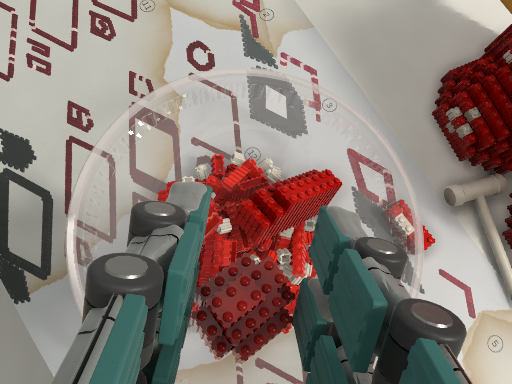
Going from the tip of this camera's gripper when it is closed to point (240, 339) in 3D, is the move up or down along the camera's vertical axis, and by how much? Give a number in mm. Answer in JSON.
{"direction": "down", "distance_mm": 21}

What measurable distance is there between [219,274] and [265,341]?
0.094 feet

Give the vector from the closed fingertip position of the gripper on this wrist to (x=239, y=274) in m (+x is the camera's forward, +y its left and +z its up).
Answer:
(0.021, 0.006, 0.000)

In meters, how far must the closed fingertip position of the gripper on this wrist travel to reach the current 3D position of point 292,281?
0.09

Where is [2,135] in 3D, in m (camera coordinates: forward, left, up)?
(0.253, 0.137, 0.031)

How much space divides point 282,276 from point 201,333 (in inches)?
1.36

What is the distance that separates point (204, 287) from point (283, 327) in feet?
0.11

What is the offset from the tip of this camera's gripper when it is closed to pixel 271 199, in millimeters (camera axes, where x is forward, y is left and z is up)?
(68, -7, 26)

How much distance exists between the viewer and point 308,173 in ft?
0.79

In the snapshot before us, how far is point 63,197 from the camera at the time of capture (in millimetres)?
249

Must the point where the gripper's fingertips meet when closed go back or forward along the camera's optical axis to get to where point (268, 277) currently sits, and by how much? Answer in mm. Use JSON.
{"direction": "forward", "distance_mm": 23}

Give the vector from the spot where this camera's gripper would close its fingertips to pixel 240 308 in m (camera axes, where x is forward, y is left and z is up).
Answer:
(0.010, 0.005, -0.009)

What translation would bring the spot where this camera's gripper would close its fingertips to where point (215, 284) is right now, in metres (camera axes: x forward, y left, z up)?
(0.019, 0.014, -0.003)

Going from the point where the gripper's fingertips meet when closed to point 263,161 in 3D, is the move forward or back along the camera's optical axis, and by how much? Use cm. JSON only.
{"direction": "forward", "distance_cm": 10.7}

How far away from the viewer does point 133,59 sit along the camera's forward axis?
276 mm

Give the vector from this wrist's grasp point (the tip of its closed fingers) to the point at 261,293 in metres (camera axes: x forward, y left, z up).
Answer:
(0.014, -0.002, -0.005)

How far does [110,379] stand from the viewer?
0.07m

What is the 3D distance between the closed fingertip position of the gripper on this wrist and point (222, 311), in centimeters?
1.8

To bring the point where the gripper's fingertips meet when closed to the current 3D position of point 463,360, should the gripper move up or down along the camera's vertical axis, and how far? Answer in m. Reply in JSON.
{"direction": "down", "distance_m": 0.062}

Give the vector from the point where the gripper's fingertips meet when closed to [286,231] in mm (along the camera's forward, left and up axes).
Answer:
(89, -16, 10)
